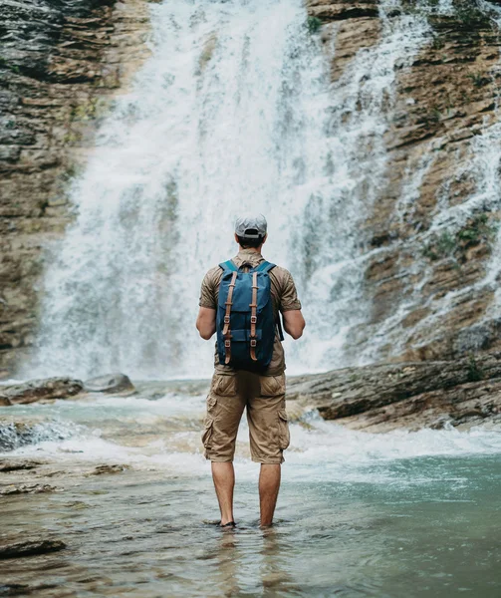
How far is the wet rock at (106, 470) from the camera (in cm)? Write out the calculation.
Endpoints: (91, 471), (128, 468)
True size ≈ 31.4 cm
Apparent size = √((128 - 91)² + (471 - 468)²) = 37 px
Focal length ≈ 810 px
Depth = focal length · true size / apparent size = 810 · 31.4 / 37 = 687.4 cm
